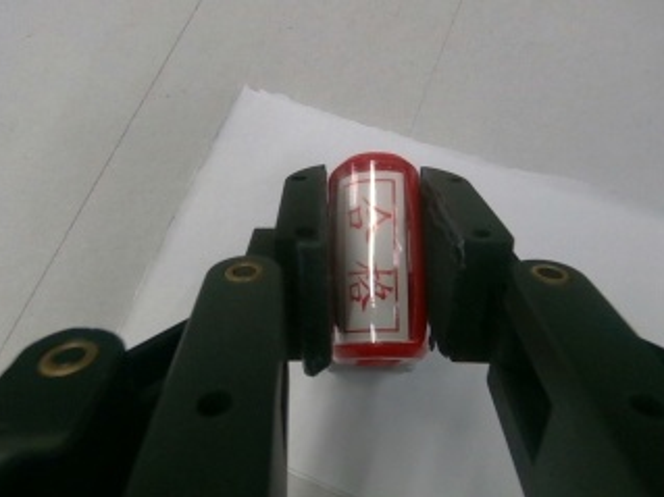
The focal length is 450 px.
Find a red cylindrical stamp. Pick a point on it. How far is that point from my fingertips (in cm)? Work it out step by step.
Where the fingertips would meet: pixel (361, 230), depth ≈ 10.8 cm
Red cylindrical stamp: pixel (373, 181), depth ≈ 10.6 cm
Ahead = object depth − fingertip depth = 10.6 − 10.8 = -0.2 cm
Right of the fingertips ≈ 0.3 cm
Down from the fingertips ≈ -1.1 cm
Total distance = √(ahead² + right² + down²) = √((-0.2)² + 0.3² + (-1.1)²) = 1.2 cm
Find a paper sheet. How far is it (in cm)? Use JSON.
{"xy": [398, 435], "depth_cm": 12.6}
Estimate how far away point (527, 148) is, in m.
0.15
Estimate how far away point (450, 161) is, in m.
0.15
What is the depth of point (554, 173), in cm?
14.8
